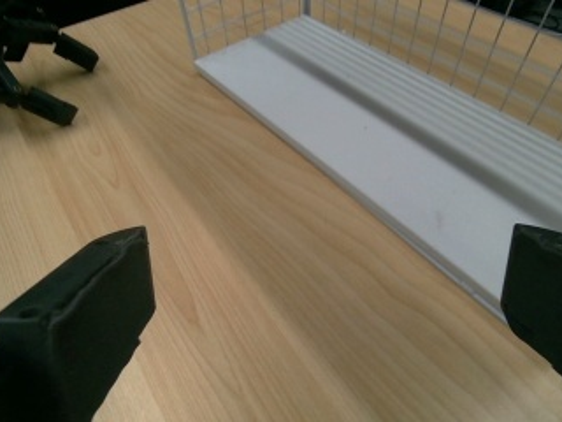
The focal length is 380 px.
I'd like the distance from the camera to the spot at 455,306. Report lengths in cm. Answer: 22.7 centimetres
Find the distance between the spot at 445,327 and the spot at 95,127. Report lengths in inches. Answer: 13.1 inches
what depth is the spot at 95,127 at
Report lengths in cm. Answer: 35.7 centimetres
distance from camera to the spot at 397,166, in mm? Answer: 283 millimetres
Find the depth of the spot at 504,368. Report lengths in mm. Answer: 204 millimetres
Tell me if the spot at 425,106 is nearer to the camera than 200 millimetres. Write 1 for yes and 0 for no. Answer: 0
